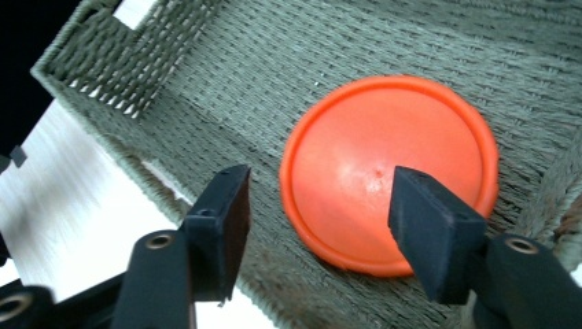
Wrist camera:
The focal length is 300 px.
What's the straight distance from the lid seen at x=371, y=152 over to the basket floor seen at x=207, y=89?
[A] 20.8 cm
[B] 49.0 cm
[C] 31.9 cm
[A] 20.8 cm
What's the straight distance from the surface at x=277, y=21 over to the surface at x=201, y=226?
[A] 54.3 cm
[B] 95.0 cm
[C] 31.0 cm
[C] 31.0 cm
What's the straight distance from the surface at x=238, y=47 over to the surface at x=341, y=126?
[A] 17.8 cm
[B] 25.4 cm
[A] 17.8 cm
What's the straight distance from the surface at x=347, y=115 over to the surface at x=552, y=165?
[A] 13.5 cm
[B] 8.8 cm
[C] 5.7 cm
[A] 13.5 cm
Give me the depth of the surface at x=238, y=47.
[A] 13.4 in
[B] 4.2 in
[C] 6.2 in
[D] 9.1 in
[A] 13.4 in
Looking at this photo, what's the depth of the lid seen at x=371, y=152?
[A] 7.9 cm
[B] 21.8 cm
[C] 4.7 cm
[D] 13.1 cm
[B] 21.8 cm
